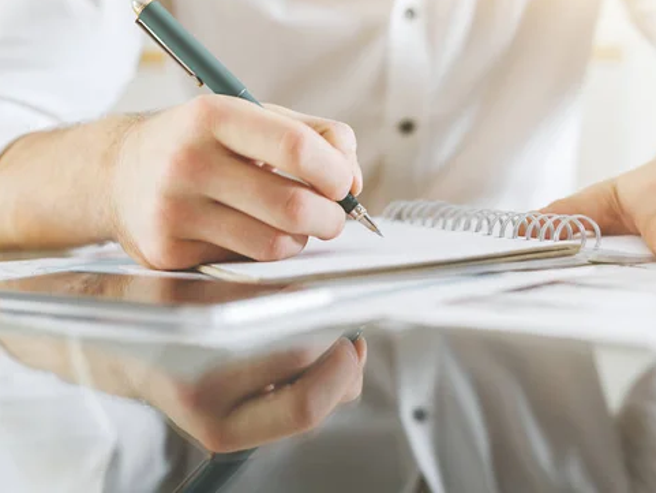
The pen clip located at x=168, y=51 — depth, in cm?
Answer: 51.0 cm
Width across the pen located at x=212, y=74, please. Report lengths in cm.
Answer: 1.3 cm
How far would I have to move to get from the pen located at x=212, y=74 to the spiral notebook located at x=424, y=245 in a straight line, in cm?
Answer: 12.0 cm
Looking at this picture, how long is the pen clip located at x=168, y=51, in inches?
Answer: 1.6 in
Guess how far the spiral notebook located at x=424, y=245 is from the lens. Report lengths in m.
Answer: 0.484 m
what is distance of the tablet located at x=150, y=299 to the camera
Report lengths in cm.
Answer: 40.3 cm
